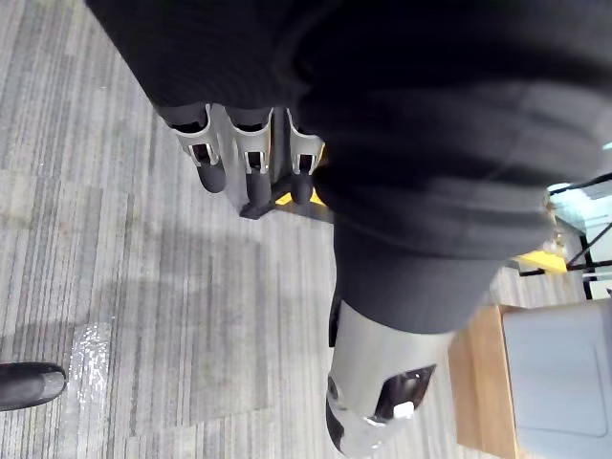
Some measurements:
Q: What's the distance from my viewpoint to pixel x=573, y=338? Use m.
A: 0.91 m.
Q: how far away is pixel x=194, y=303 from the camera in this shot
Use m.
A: 0.61 m.
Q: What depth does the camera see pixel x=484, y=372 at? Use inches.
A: 44 in.
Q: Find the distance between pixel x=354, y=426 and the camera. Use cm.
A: 9 cm.
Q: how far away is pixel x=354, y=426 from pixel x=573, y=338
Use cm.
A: 119 cm.
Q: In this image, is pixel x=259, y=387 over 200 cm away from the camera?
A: No.
